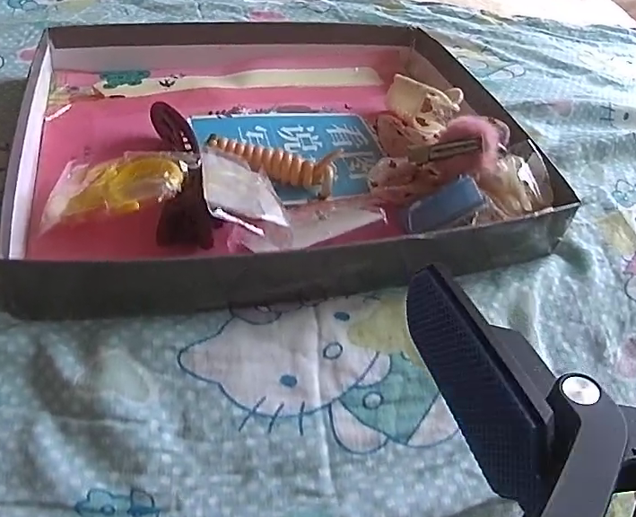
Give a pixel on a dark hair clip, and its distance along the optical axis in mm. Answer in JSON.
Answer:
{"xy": [180, 219], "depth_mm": 257}

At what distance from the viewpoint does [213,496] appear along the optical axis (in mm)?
194

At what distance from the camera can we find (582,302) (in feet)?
0.944

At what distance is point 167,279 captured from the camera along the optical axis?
8.84 inches

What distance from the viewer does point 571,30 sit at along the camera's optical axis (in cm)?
59.3

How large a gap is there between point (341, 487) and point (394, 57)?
1.147 ft

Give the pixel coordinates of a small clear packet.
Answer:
[243, 197]

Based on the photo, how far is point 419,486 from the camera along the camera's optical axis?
209 mm

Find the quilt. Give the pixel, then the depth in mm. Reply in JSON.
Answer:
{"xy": [90, 447], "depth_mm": 193}

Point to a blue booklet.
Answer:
(291, 145)

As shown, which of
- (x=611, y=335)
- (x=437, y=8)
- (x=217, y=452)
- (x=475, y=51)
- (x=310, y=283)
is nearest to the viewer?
(x=217, y=452)

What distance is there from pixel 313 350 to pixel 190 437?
2.60 inches

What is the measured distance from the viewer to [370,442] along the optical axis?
0.725 ft

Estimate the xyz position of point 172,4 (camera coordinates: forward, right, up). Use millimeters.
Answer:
(462, -131, 235)

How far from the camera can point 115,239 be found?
26.0cm

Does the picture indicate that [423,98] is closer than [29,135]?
No

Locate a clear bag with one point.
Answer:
[112, 185]

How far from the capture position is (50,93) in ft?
1.111

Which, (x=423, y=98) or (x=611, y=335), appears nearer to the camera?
(x=611, y=335)

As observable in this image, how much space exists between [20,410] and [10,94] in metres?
0.245

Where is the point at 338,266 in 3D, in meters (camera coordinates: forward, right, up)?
(0.251, 0.009, -0.004)

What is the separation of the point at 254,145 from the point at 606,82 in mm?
410
